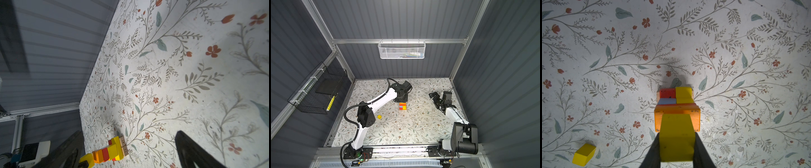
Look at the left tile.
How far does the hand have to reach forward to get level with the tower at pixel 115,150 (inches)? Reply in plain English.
The tower at pixel 115,150: 4.3 inches.

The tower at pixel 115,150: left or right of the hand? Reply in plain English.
Going by the photo, left.

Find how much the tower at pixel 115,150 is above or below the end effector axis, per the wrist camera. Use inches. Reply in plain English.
You need 8.5 inches down.

